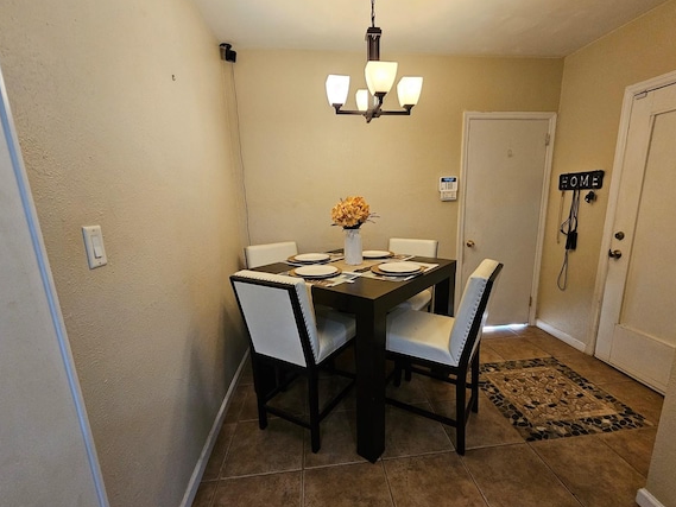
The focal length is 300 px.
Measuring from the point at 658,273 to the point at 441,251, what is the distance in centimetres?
153

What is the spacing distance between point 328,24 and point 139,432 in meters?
2.56

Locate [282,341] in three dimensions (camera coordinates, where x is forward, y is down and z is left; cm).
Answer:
(156, 46, 28)

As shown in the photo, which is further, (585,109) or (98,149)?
(585,109)

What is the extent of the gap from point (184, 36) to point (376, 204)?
178 cm

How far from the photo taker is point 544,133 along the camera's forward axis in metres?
2.77

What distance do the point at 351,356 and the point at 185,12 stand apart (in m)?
2.60

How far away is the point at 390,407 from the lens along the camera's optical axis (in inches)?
77.0

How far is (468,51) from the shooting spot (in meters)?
2.59

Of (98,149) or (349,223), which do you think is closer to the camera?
(98,149)

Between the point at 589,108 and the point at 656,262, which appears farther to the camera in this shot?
the point at 589,108

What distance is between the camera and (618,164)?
2199 millimetres

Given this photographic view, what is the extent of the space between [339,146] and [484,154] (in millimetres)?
1341

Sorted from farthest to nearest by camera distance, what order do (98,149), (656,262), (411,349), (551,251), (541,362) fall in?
(551,251)
(541,362)
(656,262)
(411,349)
(98,149)

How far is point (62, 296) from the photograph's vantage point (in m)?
0.78

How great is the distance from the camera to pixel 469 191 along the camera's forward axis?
285cm

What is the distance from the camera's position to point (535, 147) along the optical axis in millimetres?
2782

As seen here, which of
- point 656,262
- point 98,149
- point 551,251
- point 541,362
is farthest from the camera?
point 551,251

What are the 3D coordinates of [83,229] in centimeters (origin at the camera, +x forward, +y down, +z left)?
(87, -6, 69)

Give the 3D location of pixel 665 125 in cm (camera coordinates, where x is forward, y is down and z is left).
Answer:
(190, -83, -213)

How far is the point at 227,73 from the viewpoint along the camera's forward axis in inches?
102

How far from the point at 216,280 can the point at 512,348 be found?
255 centimetres

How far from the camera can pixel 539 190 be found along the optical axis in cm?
284
